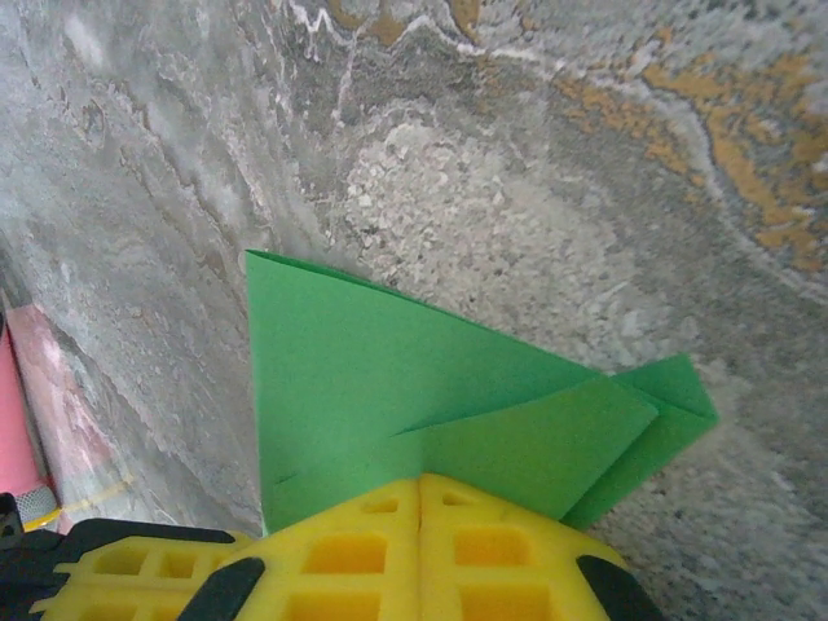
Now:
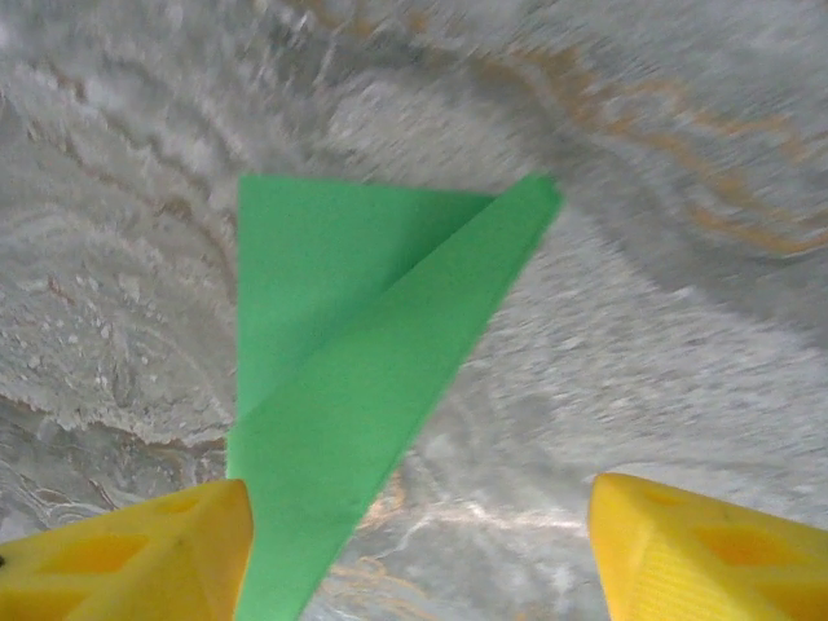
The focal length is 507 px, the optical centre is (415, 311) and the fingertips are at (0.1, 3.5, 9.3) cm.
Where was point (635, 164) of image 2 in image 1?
out of view
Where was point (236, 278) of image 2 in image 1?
[252, 365]
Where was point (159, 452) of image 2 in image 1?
[214, 507]
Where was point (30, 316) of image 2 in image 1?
[133, 337]
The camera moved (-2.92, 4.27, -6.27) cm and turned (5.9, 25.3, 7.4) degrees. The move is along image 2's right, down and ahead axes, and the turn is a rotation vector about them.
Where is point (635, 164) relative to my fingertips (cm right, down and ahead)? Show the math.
Same point in image 1: out of view, so can't triangulate
Depth ≈ 12.4 cm
Right of the camera = (x − centre x) × depth / focal length = (635 − 415) × 12.4 / 507 = 5.4 cm
Down from the camera = (y − centre y) × depth / focal length = (164 − 311) × 12.4 / 507 = -3.6 cm
Offset = (right, down, depth) − fingertips = (5.4, -3.6, 12.4) − (0.1, 3.5, 9.3) = (5.3, -7.1, 3.1) cm
Is that point where the fingertips would close? no
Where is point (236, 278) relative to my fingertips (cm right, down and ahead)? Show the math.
Same point in image 1: (252, 365)
Lens distortion: small
Without the rotation = (252, 365) rotated by (-5.9, -25.3, -7.4) degrees = (-51, 490)
Disparity in x = -51 − 236 = -287 px
Pixels from centre = -51 − 415 = -466 px
Depth = (focal length × move right − pixels from centre × move ahead) / disparity = (507 × (-2.92) − (-466) × (-6.27)) / (-287) = (-1480.44 − 2921.82) / (-287) = -4402.26 / (-287) = 15.3 cm
Right of the camera = (x − centre x) × depth / focal length = (236 − 415) × 15.3 / 507 = -5.4 cm
Down from the camera = (y − centre y) × depth / focal length = (278 − 311) × 15.3 / 507 = -1.0 cm
Offset = (right, down, depth) − fingertips = (-5.4, -1.0, 15.3) − (0.1, 3.5, 9.3) = (-5.5, -4.5, 6.0) cm
Is that point where the fingertips would close? no
